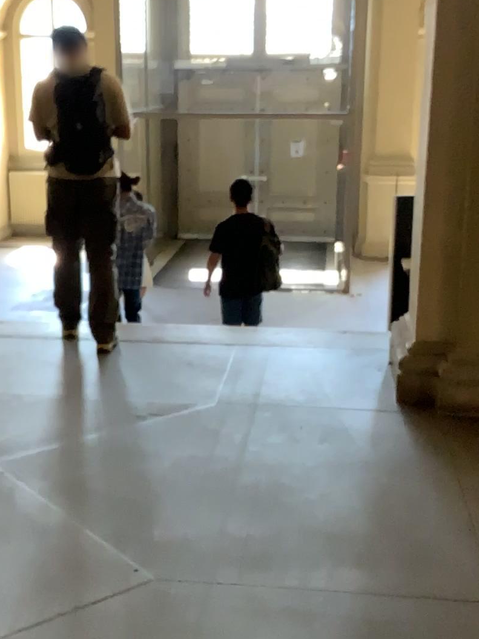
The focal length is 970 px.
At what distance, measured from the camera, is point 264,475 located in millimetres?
3783

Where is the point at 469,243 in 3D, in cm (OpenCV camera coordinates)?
(104, -34, 442)

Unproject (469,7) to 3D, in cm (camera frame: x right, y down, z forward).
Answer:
(98, -133, 416)

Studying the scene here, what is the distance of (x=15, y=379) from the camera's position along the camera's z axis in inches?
192

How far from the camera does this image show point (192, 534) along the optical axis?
330 cm

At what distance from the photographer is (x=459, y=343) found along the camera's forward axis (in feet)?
14.9

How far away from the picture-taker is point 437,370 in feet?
14.9

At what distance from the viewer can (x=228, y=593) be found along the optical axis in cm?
294

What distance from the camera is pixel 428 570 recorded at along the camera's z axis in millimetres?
3069

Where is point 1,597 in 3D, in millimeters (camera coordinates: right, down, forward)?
(-704, 822, 2874)

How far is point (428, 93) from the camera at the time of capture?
4380 mm

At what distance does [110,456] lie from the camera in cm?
394
